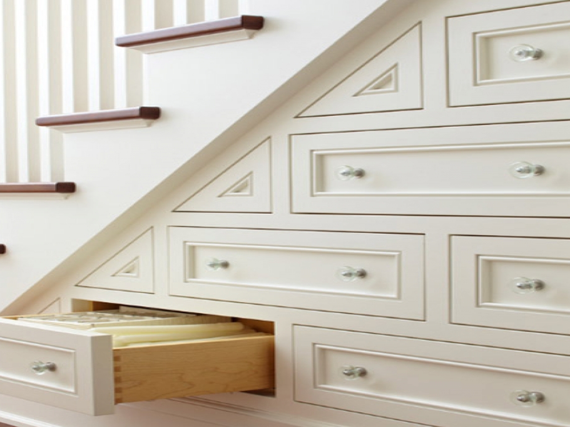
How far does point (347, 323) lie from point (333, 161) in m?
0.28

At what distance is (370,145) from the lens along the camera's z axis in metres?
1.47

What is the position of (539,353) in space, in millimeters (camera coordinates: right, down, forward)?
(368, 202, 1296)

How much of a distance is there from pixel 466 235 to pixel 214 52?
1.88ft

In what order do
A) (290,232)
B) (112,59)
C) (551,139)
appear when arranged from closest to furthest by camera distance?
(551,139) → (290,232) → (112,59)

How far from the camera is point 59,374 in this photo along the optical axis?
56.5 inches

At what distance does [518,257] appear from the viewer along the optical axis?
1.31 meters

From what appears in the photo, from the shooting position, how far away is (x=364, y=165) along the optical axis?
4.87 ft

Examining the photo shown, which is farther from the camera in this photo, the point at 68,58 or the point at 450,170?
the point at 68,58

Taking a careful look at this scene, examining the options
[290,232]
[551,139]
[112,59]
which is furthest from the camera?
[112,59]

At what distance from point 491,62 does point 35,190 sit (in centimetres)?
101

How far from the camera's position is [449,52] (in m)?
1.37

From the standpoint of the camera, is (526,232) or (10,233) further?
(10,233)

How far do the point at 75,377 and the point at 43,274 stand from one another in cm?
58

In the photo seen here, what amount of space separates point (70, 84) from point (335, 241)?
0.82m

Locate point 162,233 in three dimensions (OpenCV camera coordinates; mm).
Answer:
(-243, 40, 1771)

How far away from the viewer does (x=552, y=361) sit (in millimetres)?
1285

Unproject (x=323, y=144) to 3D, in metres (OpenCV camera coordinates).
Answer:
(0.06, -0.12, 1.53)

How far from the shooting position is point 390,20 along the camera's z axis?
1.44 metres

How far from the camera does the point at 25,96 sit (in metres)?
2.13

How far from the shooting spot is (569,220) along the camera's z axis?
4.14 feet

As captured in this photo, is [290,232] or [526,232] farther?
[290,232]

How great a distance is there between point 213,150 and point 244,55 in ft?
0.64
